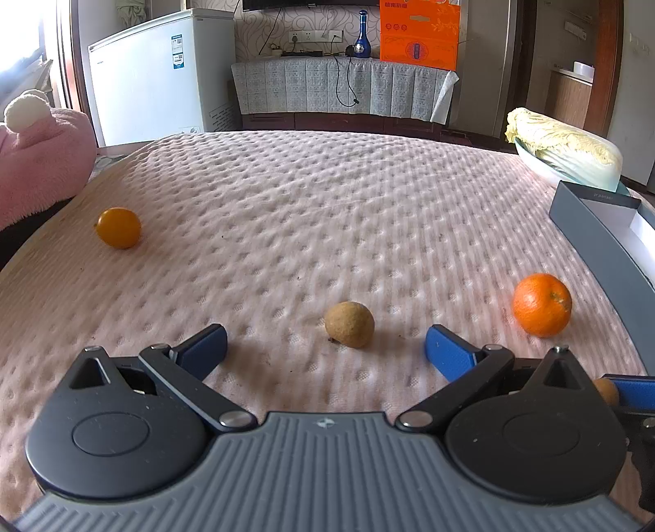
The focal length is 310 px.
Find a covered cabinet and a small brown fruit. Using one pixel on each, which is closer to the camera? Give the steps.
Covered cabinet: at (340, 86), depth: about 144.1 cm
Small brown fruit: at (349, 324), depth: about 14.2 cm
Comparison: 14.2 < 144.1
Closer: small brown fruit
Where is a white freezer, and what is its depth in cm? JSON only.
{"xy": [164, 70], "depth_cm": 124.7}
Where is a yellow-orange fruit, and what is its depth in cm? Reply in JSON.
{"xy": [119, 227], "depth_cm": 19.6}
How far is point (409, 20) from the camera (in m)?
1.144
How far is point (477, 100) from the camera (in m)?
1.657
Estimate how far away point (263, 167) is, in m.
0.322
